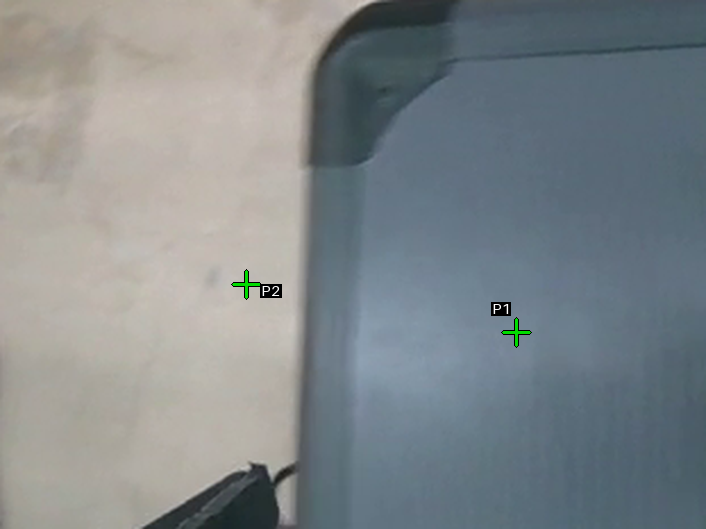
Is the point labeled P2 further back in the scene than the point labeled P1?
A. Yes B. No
A.
